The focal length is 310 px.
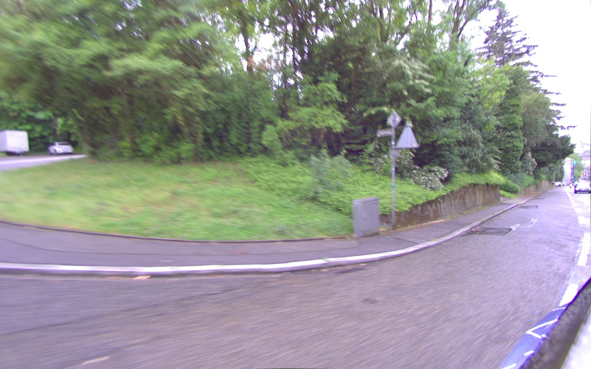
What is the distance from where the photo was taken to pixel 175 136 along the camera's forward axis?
41.4 feet

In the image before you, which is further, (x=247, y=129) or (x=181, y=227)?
(x=247, y=129)

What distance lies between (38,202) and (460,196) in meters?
16.3

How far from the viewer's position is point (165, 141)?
12.2m

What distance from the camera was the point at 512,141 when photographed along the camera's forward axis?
33.3m

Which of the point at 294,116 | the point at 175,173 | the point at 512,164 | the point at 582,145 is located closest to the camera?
the point at 175,173

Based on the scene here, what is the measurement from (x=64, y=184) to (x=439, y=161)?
14.0 meters

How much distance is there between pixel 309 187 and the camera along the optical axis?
32.6ft

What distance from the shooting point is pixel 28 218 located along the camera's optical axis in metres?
6.83

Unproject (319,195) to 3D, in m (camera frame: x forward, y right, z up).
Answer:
(9.61, 0.87, -0.43)

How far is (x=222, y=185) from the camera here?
9.82 metres

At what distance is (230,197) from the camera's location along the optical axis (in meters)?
9.03

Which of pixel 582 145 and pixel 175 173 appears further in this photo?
pixel 582 145

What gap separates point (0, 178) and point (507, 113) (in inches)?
1616

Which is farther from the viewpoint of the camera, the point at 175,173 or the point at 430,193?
the point at 430,193

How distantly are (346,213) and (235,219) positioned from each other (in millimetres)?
3851

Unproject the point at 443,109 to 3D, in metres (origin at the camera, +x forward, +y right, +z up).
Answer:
(11.86, 5.89, 2.66)

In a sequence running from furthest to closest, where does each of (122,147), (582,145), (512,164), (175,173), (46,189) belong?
(582,145)
(512,164)
(122,147)
(175,173)
(46,189)

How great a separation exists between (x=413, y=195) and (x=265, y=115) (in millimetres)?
6151

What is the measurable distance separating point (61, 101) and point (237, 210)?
962 centimetres

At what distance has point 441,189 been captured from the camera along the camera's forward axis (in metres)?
12.9

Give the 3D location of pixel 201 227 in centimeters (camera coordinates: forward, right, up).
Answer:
(707, -209, -103)

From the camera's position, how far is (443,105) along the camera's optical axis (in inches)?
497
